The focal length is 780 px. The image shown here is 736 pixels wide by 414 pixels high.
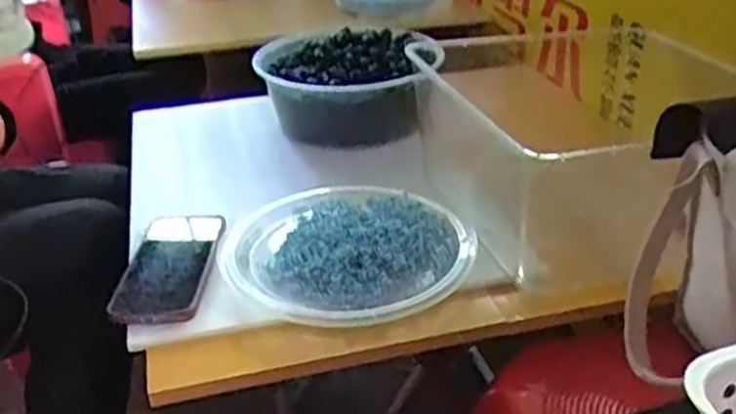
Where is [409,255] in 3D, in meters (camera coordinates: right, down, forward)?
(0.038, 0.045, 0.724)

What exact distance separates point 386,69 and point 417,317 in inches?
15.57

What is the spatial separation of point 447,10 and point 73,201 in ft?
2.68

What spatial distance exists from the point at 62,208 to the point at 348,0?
73.1cm

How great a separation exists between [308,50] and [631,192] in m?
0.44

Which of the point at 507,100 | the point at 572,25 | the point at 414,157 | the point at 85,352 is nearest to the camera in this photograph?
the point at 85,352

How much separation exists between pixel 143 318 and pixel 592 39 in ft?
2.38

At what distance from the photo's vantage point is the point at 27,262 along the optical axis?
81.1 centimetres

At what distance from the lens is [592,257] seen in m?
0.95

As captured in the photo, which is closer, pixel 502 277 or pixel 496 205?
pixel 502 277

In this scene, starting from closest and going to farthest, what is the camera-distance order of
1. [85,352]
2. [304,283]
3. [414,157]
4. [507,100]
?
[304,283] < [85,352] < [414,157] < [507,100]

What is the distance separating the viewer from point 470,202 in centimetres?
79.7

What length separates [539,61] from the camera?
1.20 meters

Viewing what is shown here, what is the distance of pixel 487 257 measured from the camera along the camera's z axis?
720mm

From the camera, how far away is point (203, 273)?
0.71m

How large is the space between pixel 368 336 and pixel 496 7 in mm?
880

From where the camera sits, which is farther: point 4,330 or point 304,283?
point 4,330

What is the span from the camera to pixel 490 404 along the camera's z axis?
0.70 m

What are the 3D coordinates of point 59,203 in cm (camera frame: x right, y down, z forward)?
(-36.0, -0.4, 90.9)

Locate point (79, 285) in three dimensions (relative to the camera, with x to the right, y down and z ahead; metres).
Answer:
(-0.306, 0.083, 0.827)

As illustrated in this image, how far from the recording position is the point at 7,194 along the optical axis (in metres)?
0.94

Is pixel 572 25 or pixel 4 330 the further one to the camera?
pixel 572 25

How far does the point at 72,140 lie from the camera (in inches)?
63.28
